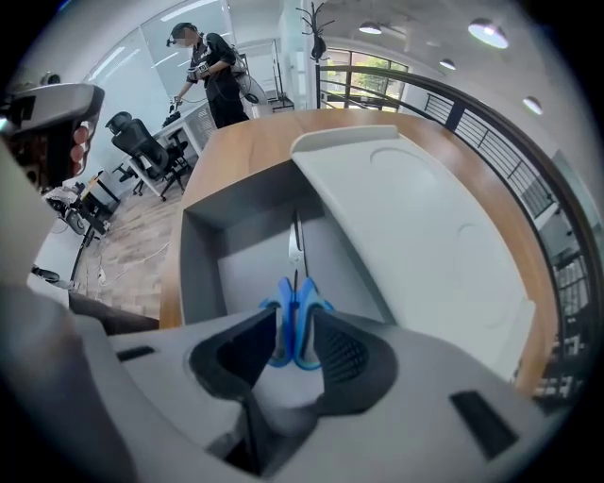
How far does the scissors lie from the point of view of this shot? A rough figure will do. 14 cm.
